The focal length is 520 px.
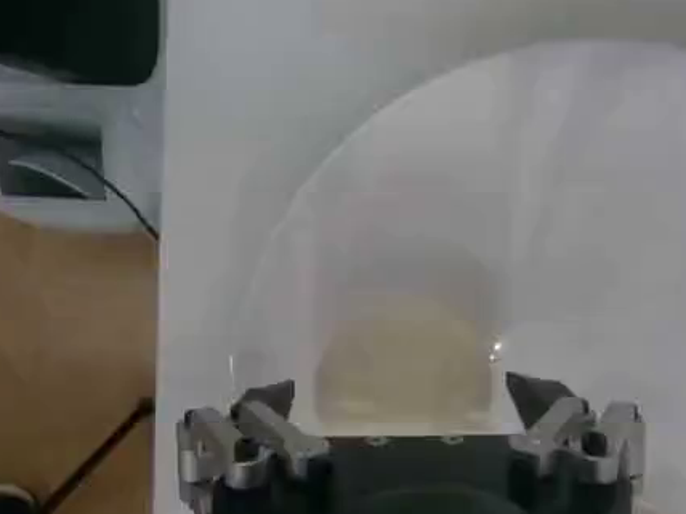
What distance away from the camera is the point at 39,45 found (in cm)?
66.9

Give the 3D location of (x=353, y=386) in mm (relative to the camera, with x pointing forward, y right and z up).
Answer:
(239, 5, -59)

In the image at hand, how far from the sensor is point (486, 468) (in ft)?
0.399

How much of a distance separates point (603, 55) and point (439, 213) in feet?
0.302

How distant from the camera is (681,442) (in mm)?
232

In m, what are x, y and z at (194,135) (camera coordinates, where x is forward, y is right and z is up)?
(0.259, -0.071, 0.059)

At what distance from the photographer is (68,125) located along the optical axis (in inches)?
31.42

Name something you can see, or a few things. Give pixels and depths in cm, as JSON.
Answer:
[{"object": "steamed baozi", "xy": [401, 348], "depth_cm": 23.9}]

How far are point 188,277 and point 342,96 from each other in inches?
4.54

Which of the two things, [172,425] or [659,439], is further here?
[172,425]

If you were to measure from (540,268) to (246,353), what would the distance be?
0.454 ft

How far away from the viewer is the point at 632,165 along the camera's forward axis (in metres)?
0.219

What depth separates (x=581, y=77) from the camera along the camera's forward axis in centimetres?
20.9

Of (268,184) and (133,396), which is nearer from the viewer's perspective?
(268,184)

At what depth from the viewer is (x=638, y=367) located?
23.3 cm

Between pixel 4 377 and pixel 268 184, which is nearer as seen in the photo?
pixel 268 184

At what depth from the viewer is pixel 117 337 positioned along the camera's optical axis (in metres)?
1.064

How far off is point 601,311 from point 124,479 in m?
1.097
